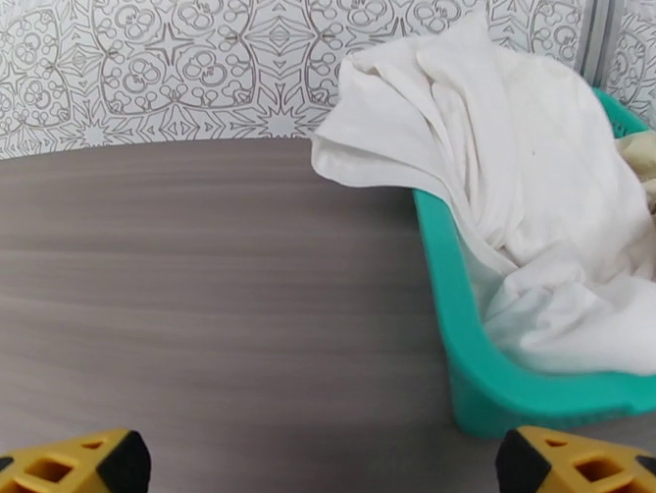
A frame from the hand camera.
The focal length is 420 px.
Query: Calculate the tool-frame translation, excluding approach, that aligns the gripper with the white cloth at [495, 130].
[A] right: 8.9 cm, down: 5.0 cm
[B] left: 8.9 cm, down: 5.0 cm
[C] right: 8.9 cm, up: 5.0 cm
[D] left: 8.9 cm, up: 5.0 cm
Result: C
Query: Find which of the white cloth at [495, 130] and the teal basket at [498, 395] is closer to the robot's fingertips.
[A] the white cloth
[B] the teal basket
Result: B
